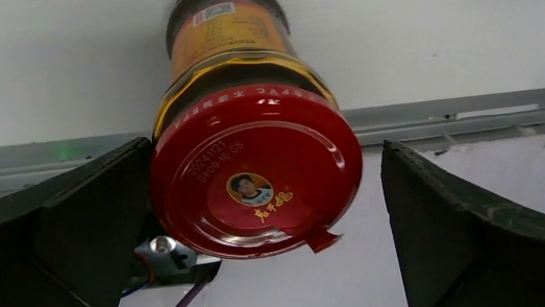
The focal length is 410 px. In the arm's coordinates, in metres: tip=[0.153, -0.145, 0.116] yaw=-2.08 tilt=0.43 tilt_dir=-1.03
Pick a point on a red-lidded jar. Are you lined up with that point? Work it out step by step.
Red-lidded jar: at (257, 163)
Spot straight below the gripper: (266, 148)
Gap right in the image ≈ -0.007 m
Gap up in the image ≈ 0.016 m (as if seen from straight overhead; perspective puts the point's pixel below the landing spot)
Image right, in the arm's axes = (cos(yaw), sin(yaw)) = (cos(-2.08), sin(-2.08)) = (-0.487, -0.873)
Image up, in the arm's axes = (-sin(yaw), cos(yaw)) = (0.873, -0.487)
Move = gap right × image right + gap up × image up = -0.007 × (-0.487, -0.873) + 0.016 × (0.873, -0.487) = (0.017, -0.002) m
Goal = tip + move = (0.153, -0.145) + (0.017, -0.002) = (0.170, -0.147) m
Distance to move = √(0.017² + (-0.002)²) = 0.017 m
Lined up (within 0.02 m)? 0.017 < 0.02, so yes
